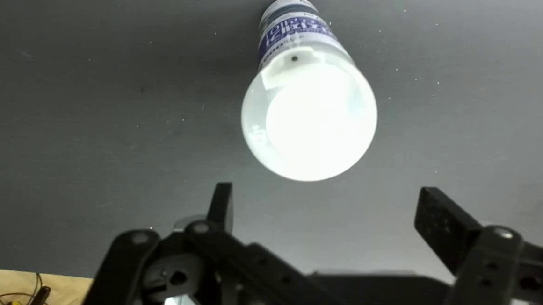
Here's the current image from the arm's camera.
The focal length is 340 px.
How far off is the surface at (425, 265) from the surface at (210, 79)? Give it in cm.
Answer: about 43.3 cm
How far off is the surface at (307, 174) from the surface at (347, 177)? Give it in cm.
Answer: about 29.5 cm
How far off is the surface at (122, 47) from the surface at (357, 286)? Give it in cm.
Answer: about 34.6 cm
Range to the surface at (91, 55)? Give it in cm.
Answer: about 35.6 cm
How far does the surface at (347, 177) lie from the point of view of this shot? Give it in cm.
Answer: about 44.6 cm
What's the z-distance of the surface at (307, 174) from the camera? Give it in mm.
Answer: about 163 mm
